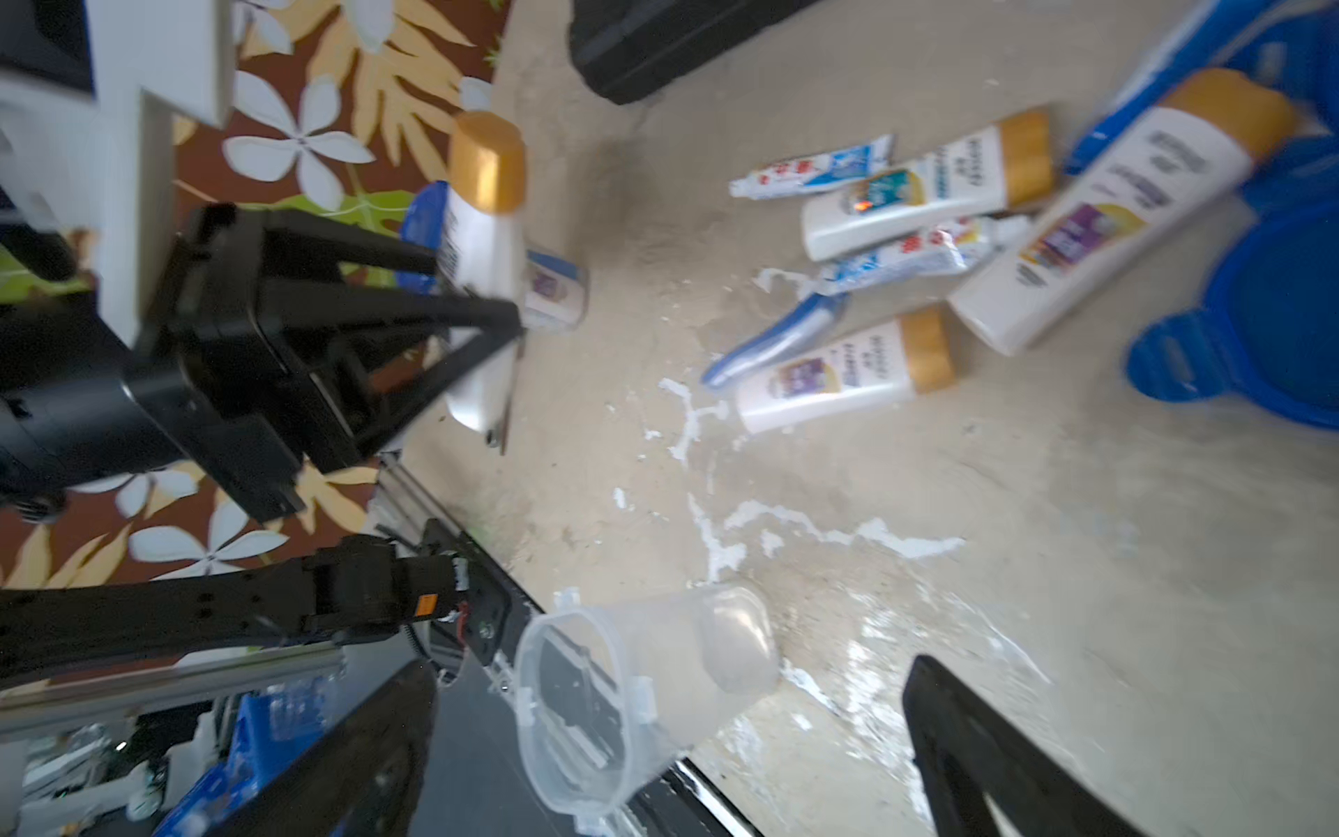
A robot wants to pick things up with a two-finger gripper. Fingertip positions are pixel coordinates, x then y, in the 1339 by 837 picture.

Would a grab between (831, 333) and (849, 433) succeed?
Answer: Yes

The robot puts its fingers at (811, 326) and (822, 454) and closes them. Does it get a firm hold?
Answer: Yes

